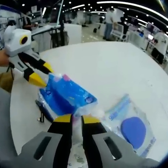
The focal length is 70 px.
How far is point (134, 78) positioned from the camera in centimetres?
28.0

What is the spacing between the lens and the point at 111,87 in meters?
0.239

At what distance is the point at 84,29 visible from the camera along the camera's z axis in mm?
4190

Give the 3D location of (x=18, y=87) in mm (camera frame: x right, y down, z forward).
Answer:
(-254, 17, 204)

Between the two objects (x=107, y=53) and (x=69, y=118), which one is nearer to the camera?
(x=69, y=118)

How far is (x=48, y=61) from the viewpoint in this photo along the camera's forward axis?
317mm

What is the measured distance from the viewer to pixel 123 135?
13.6cm

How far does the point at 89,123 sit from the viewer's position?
0.268ft

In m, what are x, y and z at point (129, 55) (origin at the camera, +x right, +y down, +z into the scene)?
(0.334, -0.199, 0.438)

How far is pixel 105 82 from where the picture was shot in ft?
0.829

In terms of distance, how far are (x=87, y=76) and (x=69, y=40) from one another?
5.844ft

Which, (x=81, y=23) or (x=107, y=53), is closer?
(x=107, y=53)

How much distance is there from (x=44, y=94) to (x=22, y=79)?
0.557 ft

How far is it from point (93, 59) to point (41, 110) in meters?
0.310

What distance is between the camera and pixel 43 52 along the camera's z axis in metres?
0.386

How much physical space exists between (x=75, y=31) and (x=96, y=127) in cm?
198.1

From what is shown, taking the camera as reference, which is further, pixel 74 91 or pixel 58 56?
pixel 58 56
